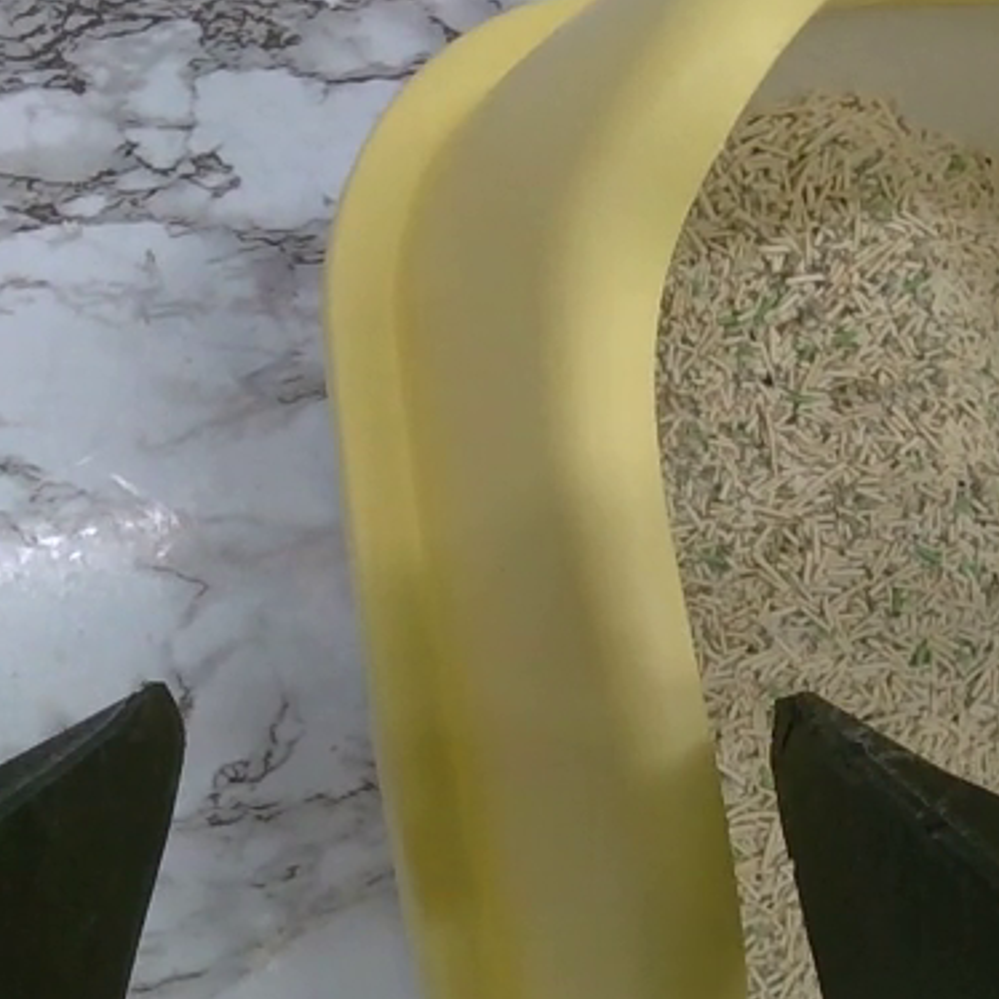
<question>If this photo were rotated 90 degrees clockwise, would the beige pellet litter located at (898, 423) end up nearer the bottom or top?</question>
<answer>Bottom.</answer>
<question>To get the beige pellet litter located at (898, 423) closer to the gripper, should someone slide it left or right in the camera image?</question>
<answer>Left.</answer>
